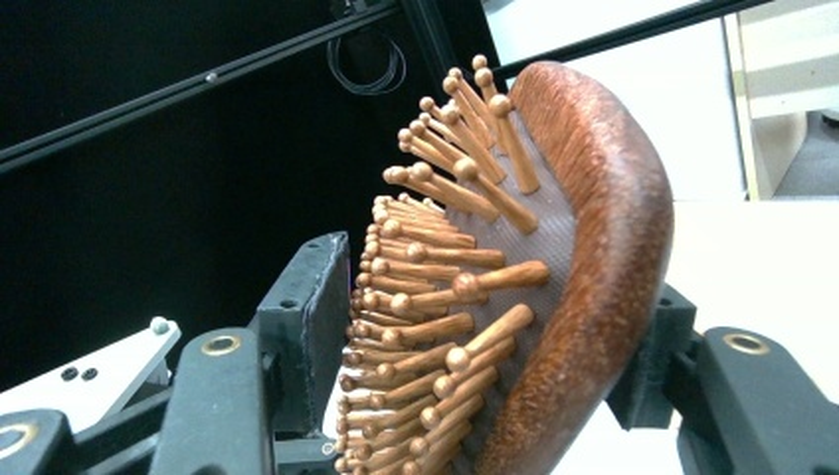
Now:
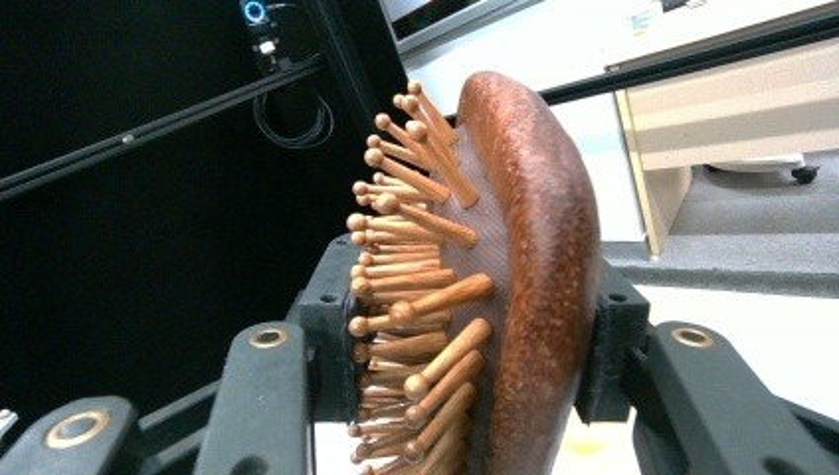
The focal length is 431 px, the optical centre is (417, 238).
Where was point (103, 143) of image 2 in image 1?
[189, 80]
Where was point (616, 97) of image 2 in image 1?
[726, 31]
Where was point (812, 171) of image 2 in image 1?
out of view
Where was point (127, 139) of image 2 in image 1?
[211, 77]
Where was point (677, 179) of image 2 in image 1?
[790, 132]
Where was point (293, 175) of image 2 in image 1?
[364, 122]
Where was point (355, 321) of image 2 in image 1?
moved
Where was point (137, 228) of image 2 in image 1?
[218, 167]
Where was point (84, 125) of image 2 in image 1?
[171, 64]
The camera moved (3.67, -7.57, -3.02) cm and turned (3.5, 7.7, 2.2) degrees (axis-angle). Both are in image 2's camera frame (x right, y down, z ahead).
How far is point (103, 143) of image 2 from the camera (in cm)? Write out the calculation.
In image 1: (189, 80)
Lens distortion: small
With the camera's turn undone = (189, 80) rotated by (-3.5, -7.7, -2.2) degrees = (109, 108)
Disparity in y = 108 − 143 = -35 px
Pixels from centre = 108 − 238 = -130 px
Depth = (focal length × move down − pixels from centre × move ahead) / disparity = (431 × (-7.57) − (-130) × (-3.02)) / (-35) = (-3262.67 − 392.6) / (-35) = -3655.27 / (-35) = 104.4 cm
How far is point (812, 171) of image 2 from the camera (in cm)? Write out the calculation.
In image 1: out of view, so can't triangulate
Estimated depth ≈ 145.7 cm
